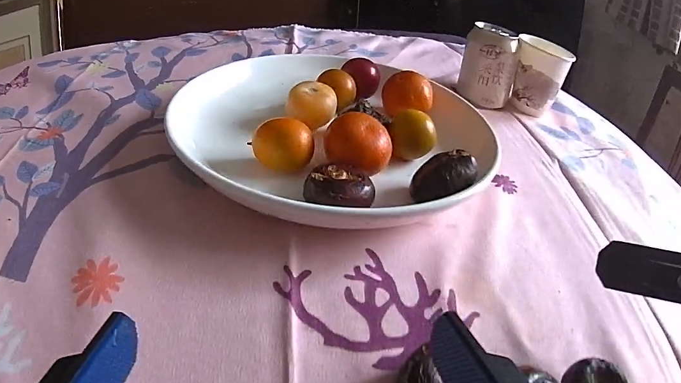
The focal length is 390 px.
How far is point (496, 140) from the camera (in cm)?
26.2
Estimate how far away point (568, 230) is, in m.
0.24
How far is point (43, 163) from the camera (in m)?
0.28
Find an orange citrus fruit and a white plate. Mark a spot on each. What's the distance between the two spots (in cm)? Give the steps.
Orange citrus fruit: at (357, 141), depth ~ 24.3 cm
White plate: at (216, 112), depth ~ 31.9 cm
Gap across the image ~ 11.0 cm
Depth gap = 31.9 - 24.3 = 7.6 cm
Straight-line distance = sqrt(gap across the image**2 + depth gap**2) = sqrt(11.0**2 + 7.6**2) = 13.4 cm
